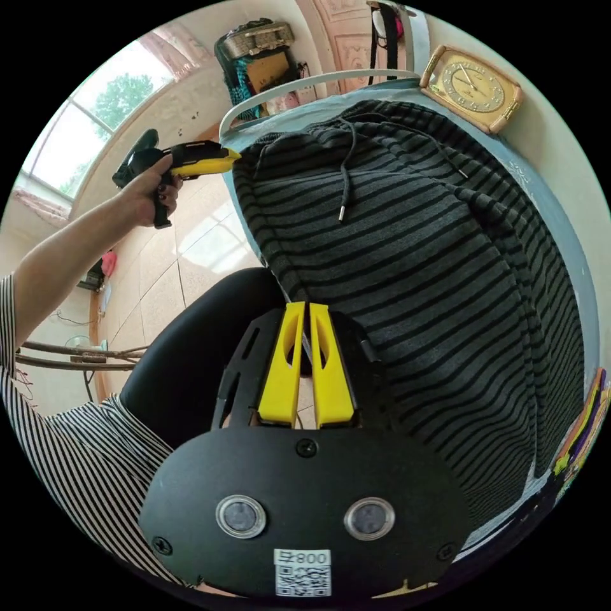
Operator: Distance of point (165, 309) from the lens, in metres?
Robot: 1.116 metres.
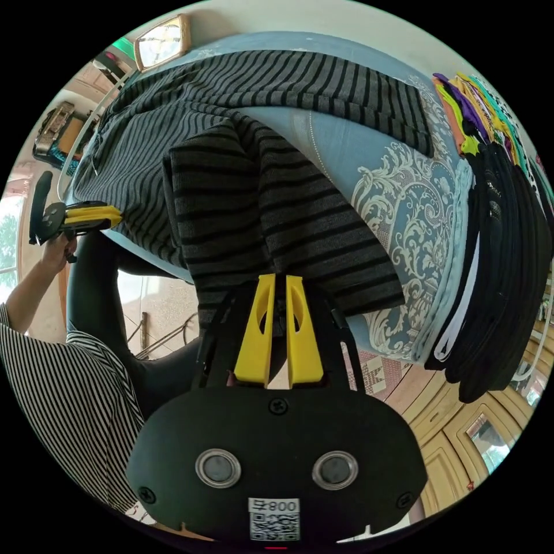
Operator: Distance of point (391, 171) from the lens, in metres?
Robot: 0.189 metres.
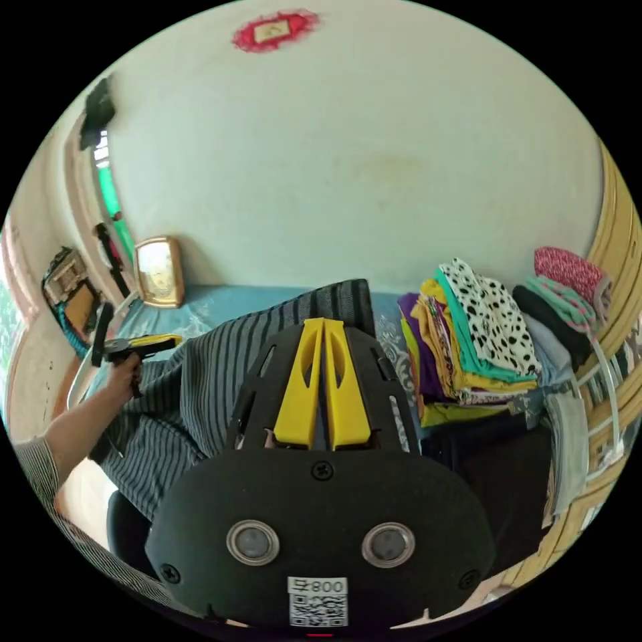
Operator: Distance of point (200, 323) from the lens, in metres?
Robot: 0.685 metres.
